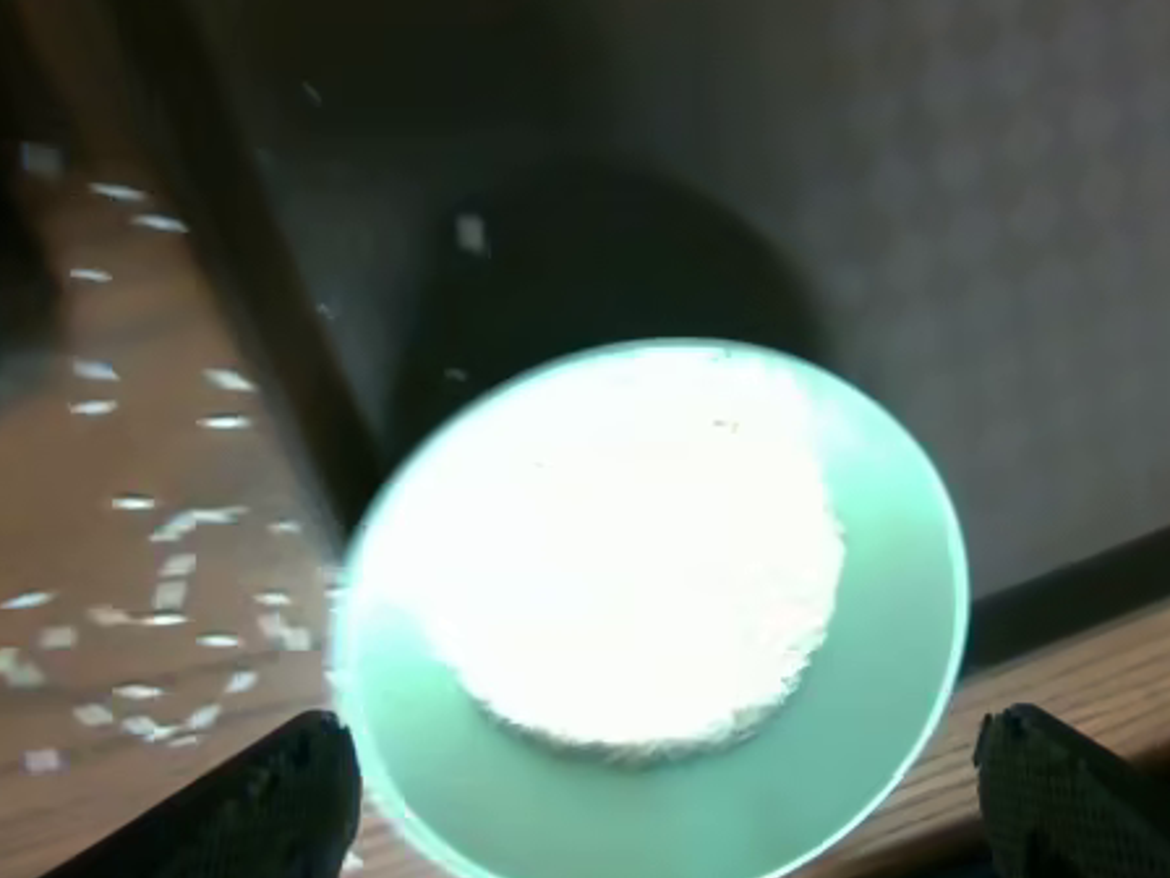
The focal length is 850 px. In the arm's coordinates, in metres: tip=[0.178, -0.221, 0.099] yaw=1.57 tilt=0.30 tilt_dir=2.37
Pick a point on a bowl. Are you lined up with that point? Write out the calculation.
Bowl: pixel (662, 845)
Where the gripper would land: (568, 510)
Gap right in the picture ~ 0.017 m
Gap up in the picture ~ -0.072 m
Picture right, in the arm's axes = (cos(yaw), sin(yaw)) = (cos(1.57), sin(1.57)) = (0.001, 1.000)
Picture up, in the arm's axes = (-sin(yaw), cos(yaw)) = (-1.000, 0.001)
Move = gap right * picture right + gap up * picture up = 0.017 * (0.001, 1.000) + (-0.072) * (-1.000, 0.001) = (0.072, 0.017) m
Goal = tip + move = (0.178, -0.221) + (0.072, 0.017) = (0.250, -0.204) m
Distance to move = sqrt(0.072**2 + 0.017**2) = 0.074 m
Lined up (within 0.02 m)? 0.074 >= 0.02, so no
